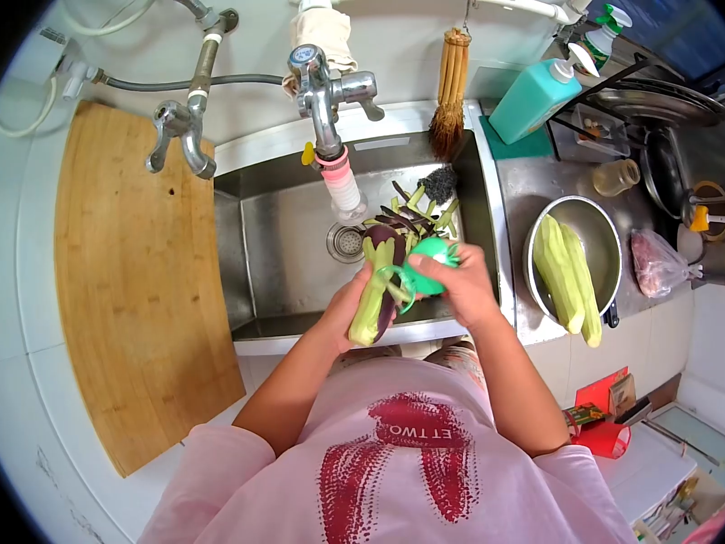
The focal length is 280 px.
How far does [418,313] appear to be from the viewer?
0.617m

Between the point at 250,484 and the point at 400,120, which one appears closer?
the point at 250,484

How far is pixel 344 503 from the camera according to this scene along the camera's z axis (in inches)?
6.03

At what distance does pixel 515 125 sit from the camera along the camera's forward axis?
0.394 metres

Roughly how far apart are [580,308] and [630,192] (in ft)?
1.471

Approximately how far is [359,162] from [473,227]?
1.045ft

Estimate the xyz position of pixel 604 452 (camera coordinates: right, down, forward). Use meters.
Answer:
(1.181, 0.911, 0.751)

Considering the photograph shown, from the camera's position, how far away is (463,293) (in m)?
0.273

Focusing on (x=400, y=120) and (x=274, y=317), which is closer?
(x=400, y=120)

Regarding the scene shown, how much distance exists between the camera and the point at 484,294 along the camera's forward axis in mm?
275

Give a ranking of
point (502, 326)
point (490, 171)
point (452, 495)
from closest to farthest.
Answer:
point (452, 495) < point (502, 326) < point (490, 171)

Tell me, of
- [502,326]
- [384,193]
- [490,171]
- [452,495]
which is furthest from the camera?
[384,193]

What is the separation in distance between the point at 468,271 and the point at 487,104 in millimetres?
424

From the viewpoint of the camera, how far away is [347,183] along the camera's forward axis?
262mm

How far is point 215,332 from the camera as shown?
0.485m

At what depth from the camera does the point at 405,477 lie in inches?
7.56

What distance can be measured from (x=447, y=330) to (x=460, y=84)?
0.424m

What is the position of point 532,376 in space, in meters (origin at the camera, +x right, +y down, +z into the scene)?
(0.187, 0.118, 0.252)

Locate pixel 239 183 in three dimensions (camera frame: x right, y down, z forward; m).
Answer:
(-0.346, -0.246, 0.698)

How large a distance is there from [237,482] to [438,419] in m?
0.229

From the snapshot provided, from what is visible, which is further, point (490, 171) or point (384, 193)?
point (384, 193)

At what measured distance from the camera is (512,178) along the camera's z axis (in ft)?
1.519

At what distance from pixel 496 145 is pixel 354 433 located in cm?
53.8
